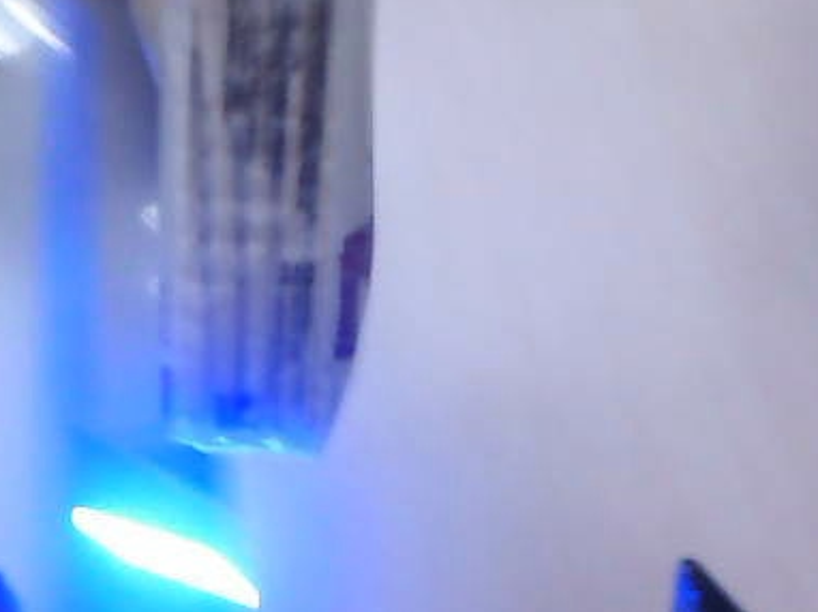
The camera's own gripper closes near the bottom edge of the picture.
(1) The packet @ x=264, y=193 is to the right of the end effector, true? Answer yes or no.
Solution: No
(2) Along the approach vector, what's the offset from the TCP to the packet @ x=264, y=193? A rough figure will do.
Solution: 0.05 meters
